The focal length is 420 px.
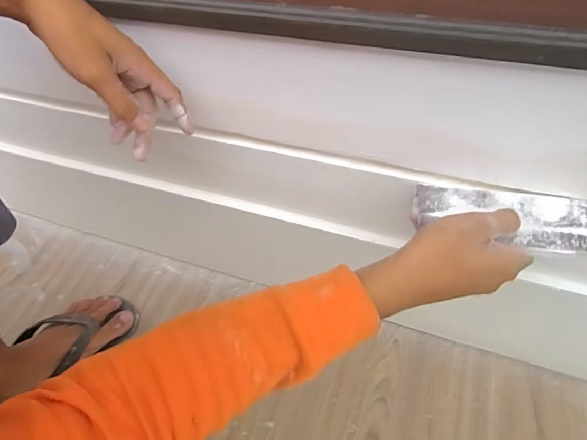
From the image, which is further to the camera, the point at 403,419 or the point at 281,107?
the point at 403,419

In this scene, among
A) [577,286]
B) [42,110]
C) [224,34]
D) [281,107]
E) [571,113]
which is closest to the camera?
[571,113]

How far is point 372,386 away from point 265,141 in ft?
1.180

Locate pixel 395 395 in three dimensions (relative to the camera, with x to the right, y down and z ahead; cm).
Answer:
(13.4, 23.5, 56.5)

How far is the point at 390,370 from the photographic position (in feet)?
1.919

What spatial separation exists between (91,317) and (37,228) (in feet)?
0.932

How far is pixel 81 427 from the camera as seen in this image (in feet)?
0.833

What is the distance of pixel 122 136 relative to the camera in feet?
1.323

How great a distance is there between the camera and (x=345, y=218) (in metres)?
0.505

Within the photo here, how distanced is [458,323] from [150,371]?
453 mm

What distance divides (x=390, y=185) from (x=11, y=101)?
522 mm

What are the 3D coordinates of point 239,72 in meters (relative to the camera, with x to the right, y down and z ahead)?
(-0.053, -0.141, 0.399)

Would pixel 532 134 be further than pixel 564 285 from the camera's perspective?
No

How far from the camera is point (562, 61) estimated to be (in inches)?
12.13

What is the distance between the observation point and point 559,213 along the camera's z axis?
0.381 m

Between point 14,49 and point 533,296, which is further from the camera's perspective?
point 533,296

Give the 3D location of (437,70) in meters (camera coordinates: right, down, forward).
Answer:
(0.111, -0.117, 0.340)

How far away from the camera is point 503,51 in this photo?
31.3cm

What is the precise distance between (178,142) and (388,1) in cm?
28.4

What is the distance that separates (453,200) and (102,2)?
1.219 feet

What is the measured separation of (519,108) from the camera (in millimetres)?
343

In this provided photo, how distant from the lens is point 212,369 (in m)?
0.294

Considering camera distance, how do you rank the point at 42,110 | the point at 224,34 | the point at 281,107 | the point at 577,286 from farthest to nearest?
the point at 42,110 > the point at 577,286 > the point at 281,107 > the point at 224,34
